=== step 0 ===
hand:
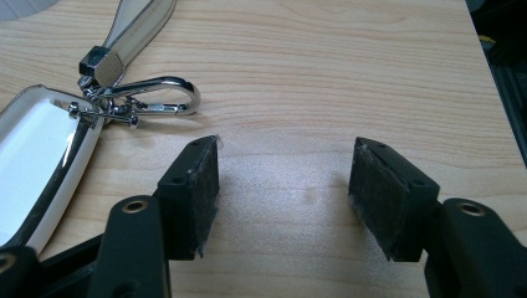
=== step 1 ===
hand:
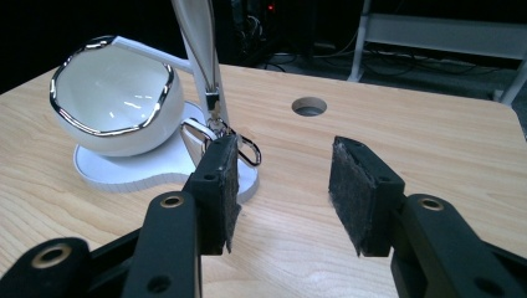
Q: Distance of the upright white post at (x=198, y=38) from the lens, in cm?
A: Approx. 17.1cm.
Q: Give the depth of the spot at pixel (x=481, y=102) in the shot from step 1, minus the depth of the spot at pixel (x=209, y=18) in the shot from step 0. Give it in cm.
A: 19.9cm.
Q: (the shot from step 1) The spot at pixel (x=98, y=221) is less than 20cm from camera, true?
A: Nope.
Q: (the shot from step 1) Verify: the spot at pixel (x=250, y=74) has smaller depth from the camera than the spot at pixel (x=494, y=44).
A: Yep.
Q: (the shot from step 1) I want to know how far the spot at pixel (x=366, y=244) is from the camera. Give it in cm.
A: Approx. 8.0cm.
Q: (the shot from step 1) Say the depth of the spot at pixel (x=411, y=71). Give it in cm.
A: Approx. 171.1cm.
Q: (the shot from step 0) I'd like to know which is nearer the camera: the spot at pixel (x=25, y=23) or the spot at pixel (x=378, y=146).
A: The spot at pixel (x=378, y=146).
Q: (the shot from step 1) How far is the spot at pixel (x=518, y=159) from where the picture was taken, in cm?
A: Approx. 28.5cm.
